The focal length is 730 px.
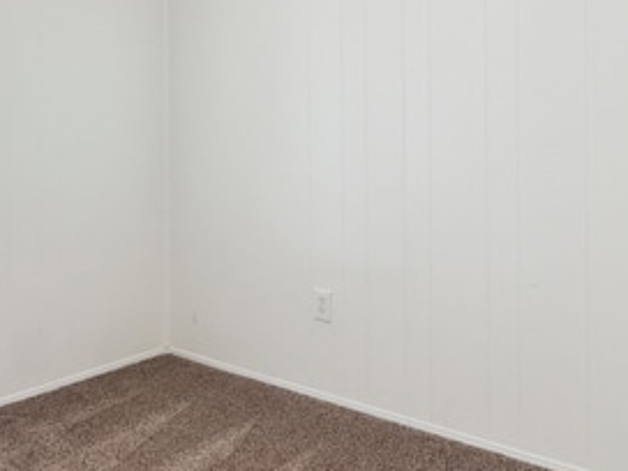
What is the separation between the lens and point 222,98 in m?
3.36

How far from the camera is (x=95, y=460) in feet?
8.28

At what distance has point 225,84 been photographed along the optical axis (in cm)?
334

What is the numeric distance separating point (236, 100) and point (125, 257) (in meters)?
0.92

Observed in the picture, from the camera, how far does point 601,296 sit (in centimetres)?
261

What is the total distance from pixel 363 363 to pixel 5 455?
4.67 feet

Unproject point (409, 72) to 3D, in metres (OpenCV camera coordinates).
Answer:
(0.35, -0.63, 2.85)

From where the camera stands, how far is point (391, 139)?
9.61 ft

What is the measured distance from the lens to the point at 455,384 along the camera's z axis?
2.92 meters

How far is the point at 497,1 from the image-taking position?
264 cm

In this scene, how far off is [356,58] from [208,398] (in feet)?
5.05

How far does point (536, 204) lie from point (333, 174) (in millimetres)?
798

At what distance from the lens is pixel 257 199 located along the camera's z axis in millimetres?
3330

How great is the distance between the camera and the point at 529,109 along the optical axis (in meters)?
2.63

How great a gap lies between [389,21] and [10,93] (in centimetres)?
155

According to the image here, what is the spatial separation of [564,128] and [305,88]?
103cm

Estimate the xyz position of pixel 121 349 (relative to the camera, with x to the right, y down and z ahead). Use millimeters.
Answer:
(-929, 541, 3469)

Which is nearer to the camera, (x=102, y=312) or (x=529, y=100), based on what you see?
(x=529, y=100)

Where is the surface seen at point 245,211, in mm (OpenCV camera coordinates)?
(-325, -118, 3376)

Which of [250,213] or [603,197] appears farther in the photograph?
[250,213]

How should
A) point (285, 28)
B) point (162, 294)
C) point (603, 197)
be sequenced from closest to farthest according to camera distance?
point (603, 197) → point (285, 28) → point (162, 294)

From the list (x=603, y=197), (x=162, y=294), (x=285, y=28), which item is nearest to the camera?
(x=603, y=197)
